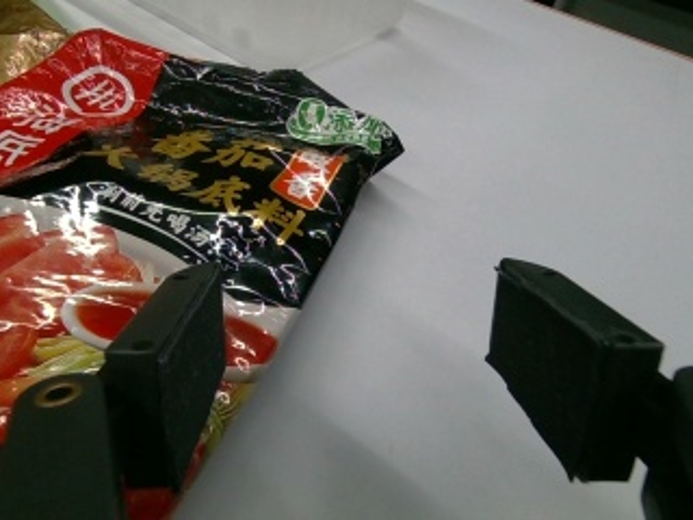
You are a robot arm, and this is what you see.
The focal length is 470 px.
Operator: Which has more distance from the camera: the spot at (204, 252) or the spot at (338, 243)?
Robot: spot at (338, 243)
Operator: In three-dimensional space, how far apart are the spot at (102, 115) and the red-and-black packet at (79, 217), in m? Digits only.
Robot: 0.071
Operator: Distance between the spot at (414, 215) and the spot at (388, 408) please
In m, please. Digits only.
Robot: 0.087
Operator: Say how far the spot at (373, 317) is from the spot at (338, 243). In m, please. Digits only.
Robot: 0.035
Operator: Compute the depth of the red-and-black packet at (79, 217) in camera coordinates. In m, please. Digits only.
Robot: 0.123
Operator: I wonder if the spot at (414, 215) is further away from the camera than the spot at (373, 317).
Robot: Yes
